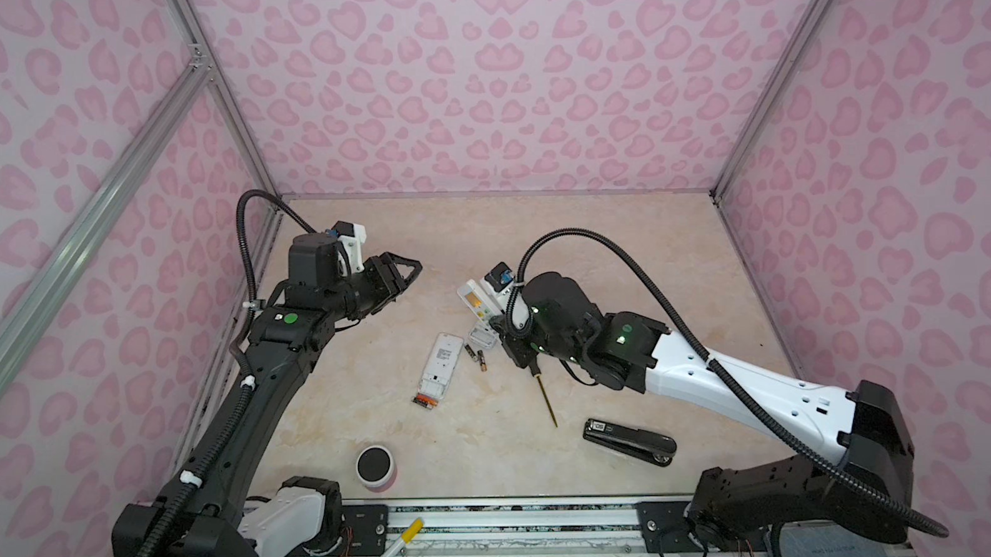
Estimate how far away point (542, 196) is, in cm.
123.1
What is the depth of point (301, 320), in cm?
55.5
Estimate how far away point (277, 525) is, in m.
0.530
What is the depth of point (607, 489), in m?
0.795
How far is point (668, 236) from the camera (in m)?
1.157
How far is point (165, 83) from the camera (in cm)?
85.0
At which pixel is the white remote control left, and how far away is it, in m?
(444, 355), 0.927 m
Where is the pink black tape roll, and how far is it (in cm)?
(375, 467), 76.6 cm
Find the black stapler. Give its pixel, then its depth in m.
(657, 449), 0.794 m
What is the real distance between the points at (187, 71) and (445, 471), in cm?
88.4
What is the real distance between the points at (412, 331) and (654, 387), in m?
0.565
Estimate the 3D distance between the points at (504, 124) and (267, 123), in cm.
55.2
